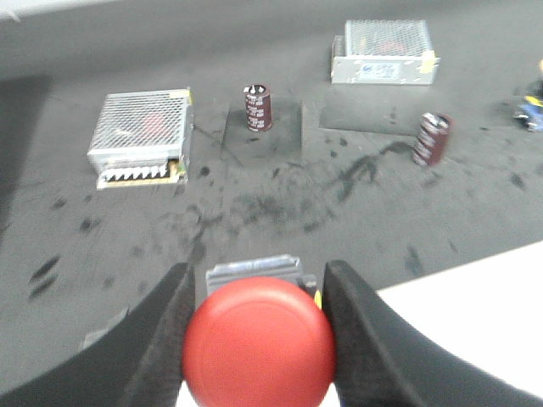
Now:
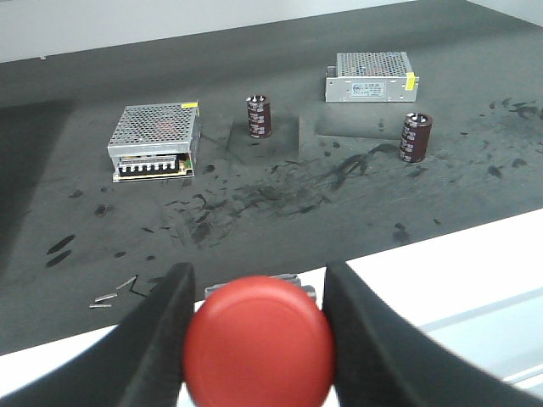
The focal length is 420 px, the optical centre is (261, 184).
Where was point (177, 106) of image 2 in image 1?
[166, 95]
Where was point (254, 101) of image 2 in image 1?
[253, 92]
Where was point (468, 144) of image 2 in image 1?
[489, 143]
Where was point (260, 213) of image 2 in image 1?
[260, 230]
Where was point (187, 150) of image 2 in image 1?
[179, 154]
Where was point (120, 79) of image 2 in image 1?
[103, 47]
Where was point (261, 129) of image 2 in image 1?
[261, 122]
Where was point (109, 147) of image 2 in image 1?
[92, 151]
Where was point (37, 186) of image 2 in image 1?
[16, 192]
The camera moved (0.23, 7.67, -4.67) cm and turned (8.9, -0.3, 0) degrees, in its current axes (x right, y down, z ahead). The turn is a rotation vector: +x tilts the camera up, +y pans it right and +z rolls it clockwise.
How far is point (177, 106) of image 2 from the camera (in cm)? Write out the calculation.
Same point in image 1: (166, 95)
Lens distortion: small
Without the rotation = (166, 95) rotated by (-8.9, 0.3, 0) degrees = (170, 162)
Disparity in y = 162 - 106 = 56 px
Pixels from centre = 162 - 184 = -22 px
Depth = (focal length · move down - pixels from centre · move ahead) / disparity = (420 · 7.67 - (-22) · (-4.67)) / 56 = (3221.4 - 102.74) / 56 = 3118.66 / 56 = 55.7 cm
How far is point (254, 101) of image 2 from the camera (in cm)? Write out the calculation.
Same point in image 1: (253, 92)
Lens distortion: small
Without the rotation = (253, 92) rotated by (-8.9, 0.3, 0) degrees = (255, 159)
Disparity in y = 159 - 101 = 58 px
Pixels from centre = 159 - 184 = -25 px
Depth = (focal length · move down - pixels from centre · move ahead) / disparity = (420 · 7.67 - (-25) · (-4.67)) / 58 = (3221.4 - 116.75) / 58 = 3104.65 / 58 = 53.5 cm
